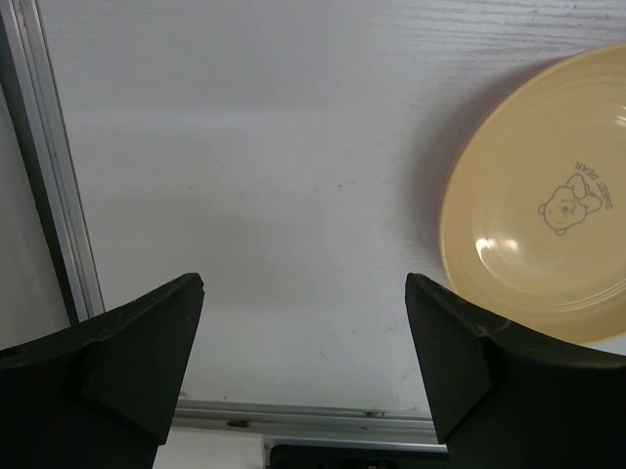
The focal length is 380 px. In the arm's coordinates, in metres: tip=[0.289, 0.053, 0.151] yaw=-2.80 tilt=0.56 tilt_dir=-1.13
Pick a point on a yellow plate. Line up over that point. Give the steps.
Yellow plate: pixel (533, 227)
Spot straight below the gripper: (320, 200)
Gap right in the image ≈ 0.145 m
Gap up in the image ≈ -0.013 m
Image right, in the arm's axes = (cos(yaw), sin(yaw)) = (cos(-2.80), sin(-2.80)) = (-0.942, -0.335)
Image up, in the arm's axes = (-sin(yaw), cos(yaw)) = (0.335, -0.942)
Move = gap right * image right + gap up * image up = 0.145 * (-0.942, -0.335) + (-0.013) * (0.335, -0.942) = (-0.141, -0.036) m
Goal = tip + move = (0.289, 0.053) + (-0.141, -0.036) = (0.148, 0.017) m
Distance to move = sqrt((-0.141)^2 + (-0.036)^2) = 0.146 m
Lined up before the move (within 0.02 m)? 0.146 >= 0.02, so no
